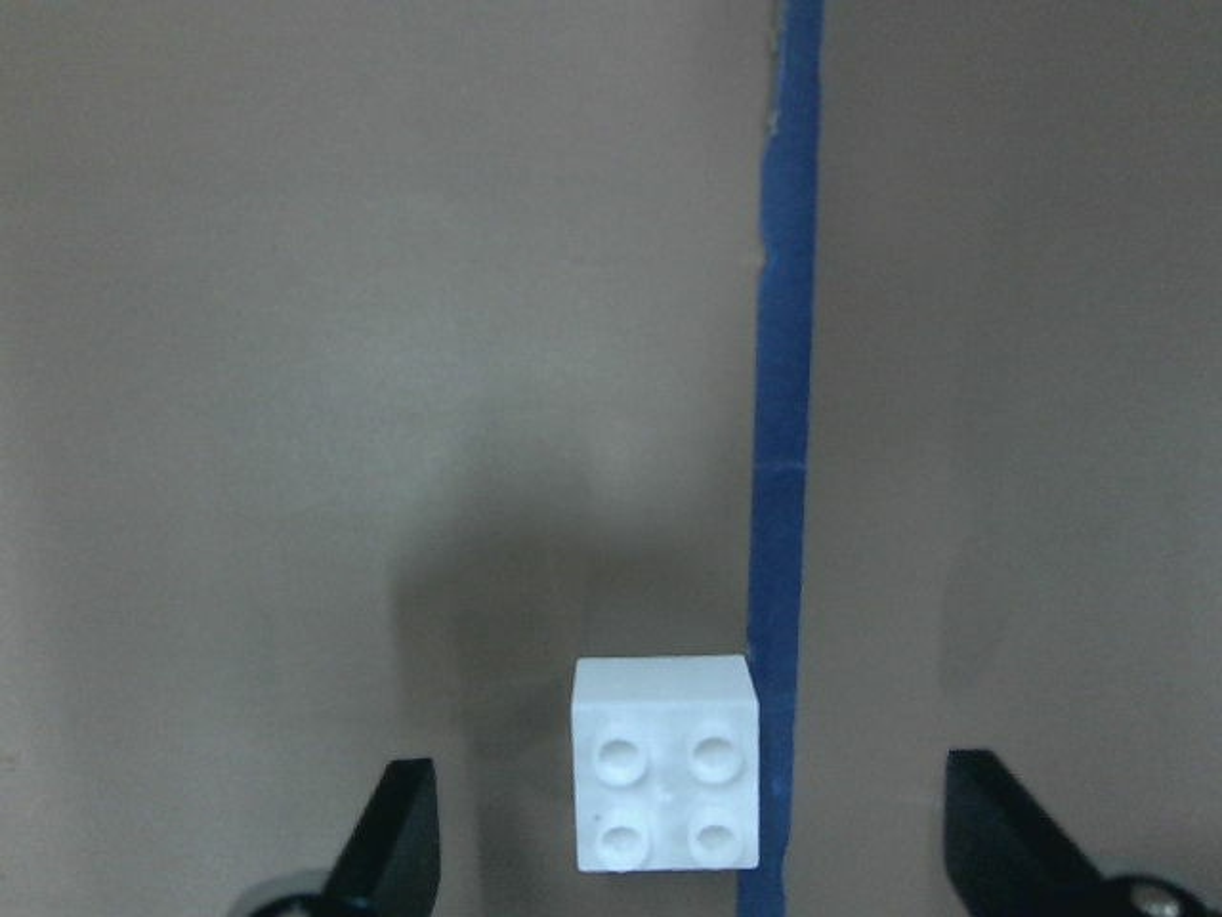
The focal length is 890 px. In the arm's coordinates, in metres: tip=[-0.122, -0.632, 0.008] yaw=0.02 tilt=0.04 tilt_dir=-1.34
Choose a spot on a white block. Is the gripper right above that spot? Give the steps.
White block: at (663, 725)
Spot straight below the gripper: (684, 779)
Gap right in the picture ≈ -0.004 m
Gap up in the picture ≈ 0.014 m
Picture right, in the arm's axes = (cos(yaw), sin(yaw)) = (cos(0.02), sin(0.02)) = (1.000, 0.020)
Picture up, in the arm's axes = (-sin(yaw), cos(yaw)) = (-0.020, 1.000)
Move = gap right × picture right + gap up × picture up = -0.004 × (1.000, 0.020) + 0.014 × (-0.020, 1.000) = (-0.004, 0.014) m
Target = tip + move = (-0.122, -0.632) + (-0.004, 0.014) = (-0.126, -0.618) m
Distance to move = √((-0.004)² + 0.014²) = 0.015 m
Lined up (within 0.02 m)? 0.015 < 0.02, so yes
